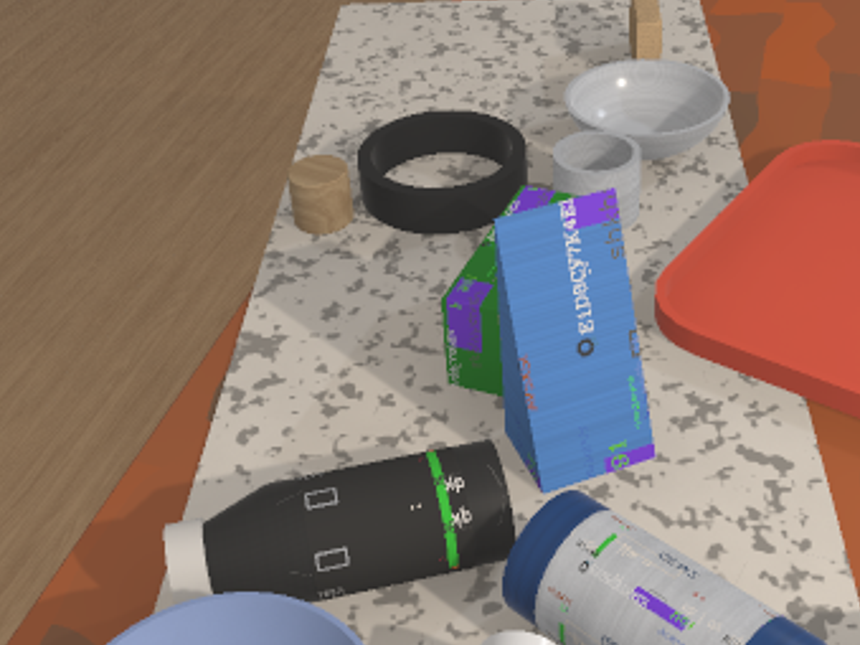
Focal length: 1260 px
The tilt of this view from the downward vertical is 52°.
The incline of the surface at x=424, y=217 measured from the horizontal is 90°.
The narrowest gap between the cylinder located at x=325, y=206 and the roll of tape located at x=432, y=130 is 0.3 inches.
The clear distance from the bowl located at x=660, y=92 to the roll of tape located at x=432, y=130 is 1.2 inches.
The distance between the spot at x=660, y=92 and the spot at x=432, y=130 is 5.5 inches.
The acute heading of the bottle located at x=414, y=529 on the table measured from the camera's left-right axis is 11°.
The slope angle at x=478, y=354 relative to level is 90°.
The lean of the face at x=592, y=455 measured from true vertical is 20°.
